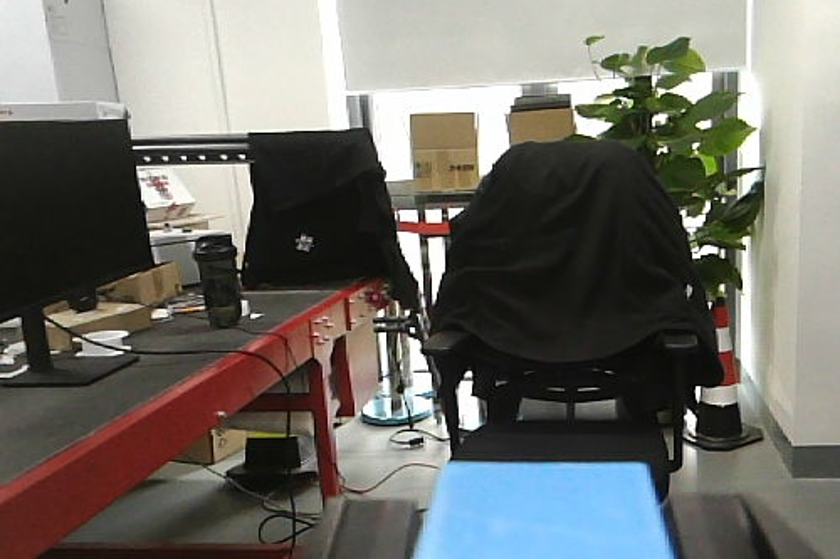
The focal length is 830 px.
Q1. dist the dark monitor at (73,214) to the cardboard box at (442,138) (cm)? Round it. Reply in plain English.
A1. In the real scene, the dark monitor at (73,214) and the cardboard box at (442,138) are separated by 148 cm, point to point.

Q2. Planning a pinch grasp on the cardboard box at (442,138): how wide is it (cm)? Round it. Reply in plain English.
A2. The real width of the cardboard box at (442,138) is roughly 22 cm.

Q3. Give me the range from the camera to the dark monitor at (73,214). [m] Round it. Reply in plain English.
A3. The estimated depth of the dark monitor at (73,214) from the camera is 1.50 m.

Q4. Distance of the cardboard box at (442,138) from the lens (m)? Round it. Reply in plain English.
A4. From the lens, the cardboard box at (442,138) is about 2.82 m away.

